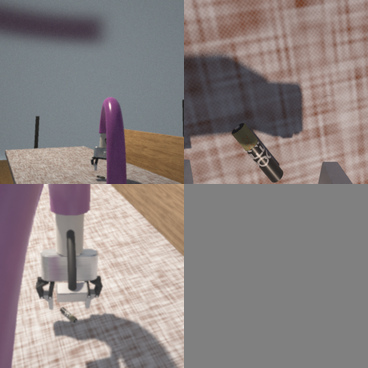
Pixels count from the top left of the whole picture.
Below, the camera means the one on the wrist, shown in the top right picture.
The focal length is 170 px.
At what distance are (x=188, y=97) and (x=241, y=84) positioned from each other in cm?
3.4

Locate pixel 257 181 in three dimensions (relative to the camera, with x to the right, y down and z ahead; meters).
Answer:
(-0.014, 0.064, 0.122)

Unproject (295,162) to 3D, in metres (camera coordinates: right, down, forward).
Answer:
(0.014, 0.051, 0.127)

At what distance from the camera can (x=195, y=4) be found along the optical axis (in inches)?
3.77

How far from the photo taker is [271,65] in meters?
0.112

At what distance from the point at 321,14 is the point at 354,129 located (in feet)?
0.280

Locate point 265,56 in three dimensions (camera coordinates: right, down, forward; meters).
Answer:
(-0.007, -0.023, 0.110)

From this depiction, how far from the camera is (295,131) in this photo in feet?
0.404

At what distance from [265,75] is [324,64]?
0.041m

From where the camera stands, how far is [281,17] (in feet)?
0.357

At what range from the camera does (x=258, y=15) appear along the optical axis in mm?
105

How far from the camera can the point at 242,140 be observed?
104mm

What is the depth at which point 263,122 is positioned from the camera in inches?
4.58

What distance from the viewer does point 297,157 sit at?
12.6 centimetres

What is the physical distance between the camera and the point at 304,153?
0.417 ft
